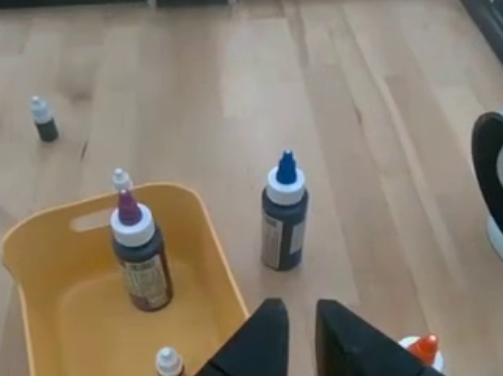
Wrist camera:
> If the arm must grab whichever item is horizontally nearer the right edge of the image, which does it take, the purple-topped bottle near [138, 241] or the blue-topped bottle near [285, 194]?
the blue-topped bottle
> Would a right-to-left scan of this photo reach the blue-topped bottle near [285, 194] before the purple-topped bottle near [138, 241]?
yes
